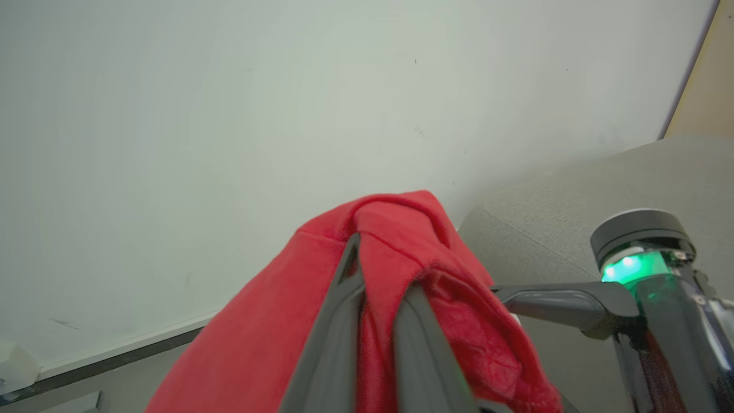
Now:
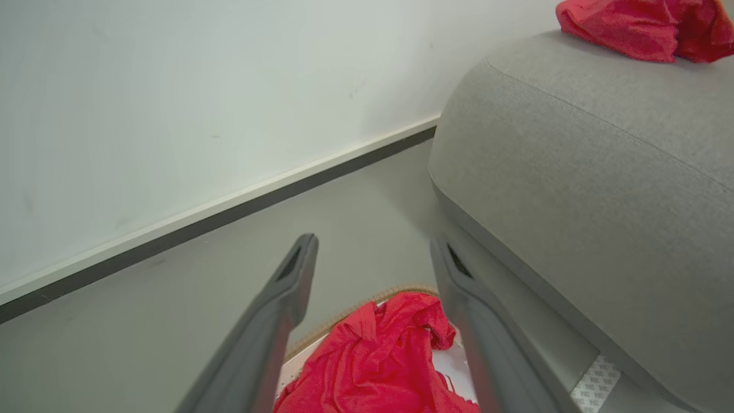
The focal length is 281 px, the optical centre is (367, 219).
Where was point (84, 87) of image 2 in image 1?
[238, 216]
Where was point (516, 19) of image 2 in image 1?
[521, 159]
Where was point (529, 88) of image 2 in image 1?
[506, 226]
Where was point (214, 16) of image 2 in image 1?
[314, 179]
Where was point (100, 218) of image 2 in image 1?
[221, 292]
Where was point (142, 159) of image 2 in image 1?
[256, 256]
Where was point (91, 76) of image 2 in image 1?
[243, 210]
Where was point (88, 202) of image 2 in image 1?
[218, 281]
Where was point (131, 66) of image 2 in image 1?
[265, 205]
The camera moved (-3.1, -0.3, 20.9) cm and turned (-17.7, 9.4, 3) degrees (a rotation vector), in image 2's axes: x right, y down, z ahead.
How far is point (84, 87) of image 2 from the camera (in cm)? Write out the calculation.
Same point in image 1: (238, 216)
Lens distortion: too large to triangulate
Estimated depth ≈ 34.1 cm
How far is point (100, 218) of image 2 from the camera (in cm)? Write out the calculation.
Same point in image 1: (221, 292)
Lens distortion: too large to triangulate
Estimated depth ≈ 45.5 cm
